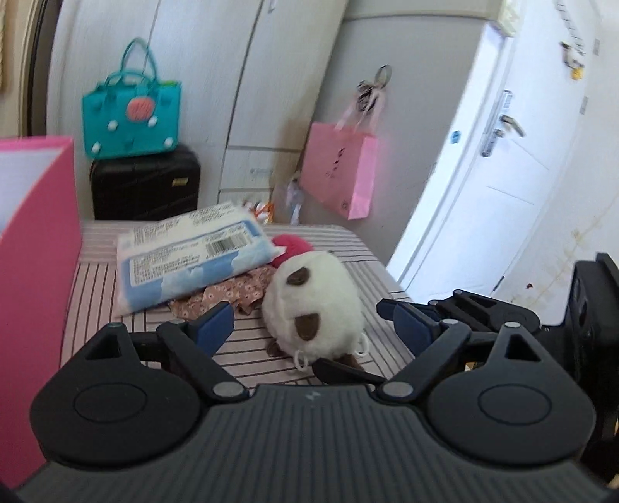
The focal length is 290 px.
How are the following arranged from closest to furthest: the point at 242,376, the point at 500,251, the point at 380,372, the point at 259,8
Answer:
the point at 242,376
the point at 380,372
the point at 259,8
the point at 500,251

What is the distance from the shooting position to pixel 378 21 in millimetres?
807

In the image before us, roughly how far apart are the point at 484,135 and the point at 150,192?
97.7 cm

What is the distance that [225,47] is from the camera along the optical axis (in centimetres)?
79.9

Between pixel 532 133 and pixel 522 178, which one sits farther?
pixel 522 178

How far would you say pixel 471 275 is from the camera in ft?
3.686

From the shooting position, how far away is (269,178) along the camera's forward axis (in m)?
1.230

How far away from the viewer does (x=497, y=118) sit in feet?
2.134

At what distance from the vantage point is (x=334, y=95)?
104.7cm

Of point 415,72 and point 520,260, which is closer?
point 415,72

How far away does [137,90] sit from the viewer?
23.60 inches

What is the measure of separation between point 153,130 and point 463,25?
0.906 m

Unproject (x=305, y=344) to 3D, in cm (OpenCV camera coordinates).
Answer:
(-0.4, 7.1, 18.7)

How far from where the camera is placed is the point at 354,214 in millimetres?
875

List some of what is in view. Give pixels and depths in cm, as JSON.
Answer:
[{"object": "white door", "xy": [503, 186], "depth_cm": 85.0}]

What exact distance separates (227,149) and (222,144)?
0.102ft

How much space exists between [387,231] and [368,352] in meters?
0.637

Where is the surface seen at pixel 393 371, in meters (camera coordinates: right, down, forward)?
(0.072, 0.117, 0.229)
